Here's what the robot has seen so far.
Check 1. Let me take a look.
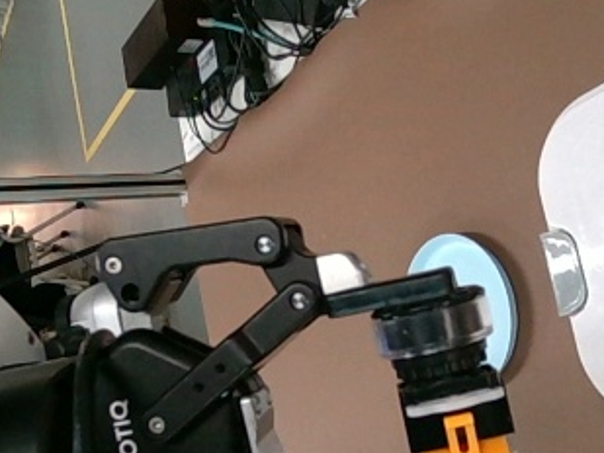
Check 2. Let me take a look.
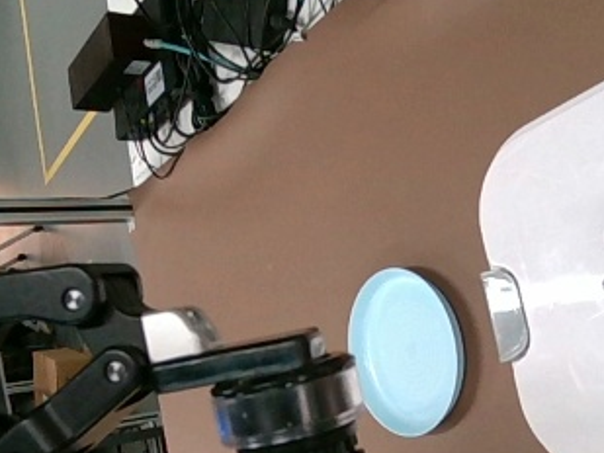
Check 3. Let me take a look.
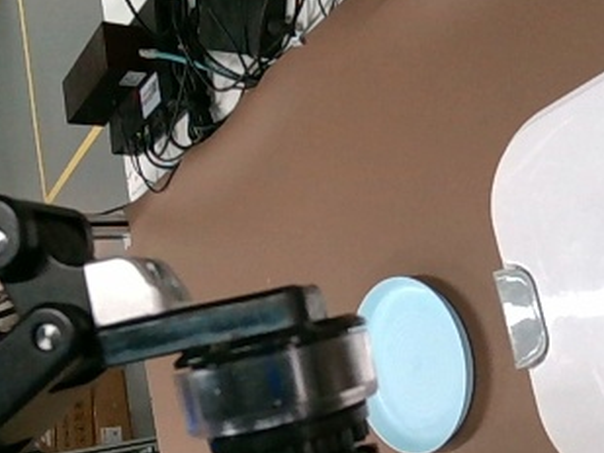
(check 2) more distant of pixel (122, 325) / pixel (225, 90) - pixel (225, 90)
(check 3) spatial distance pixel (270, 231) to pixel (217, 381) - 0.898 meters
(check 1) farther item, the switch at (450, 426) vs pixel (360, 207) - pixel (360, 207)
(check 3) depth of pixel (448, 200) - 0.739 meters
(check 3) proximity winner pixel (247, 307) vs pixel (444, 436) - pixel (247, 307)
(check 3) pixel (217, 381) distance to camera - 0.125 meters
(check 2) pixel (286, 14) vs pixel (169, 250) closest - pixel (286, 14)
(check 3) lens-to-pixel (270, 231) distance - 1.022 meters
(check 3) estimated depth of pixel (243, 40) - 1.050 meters
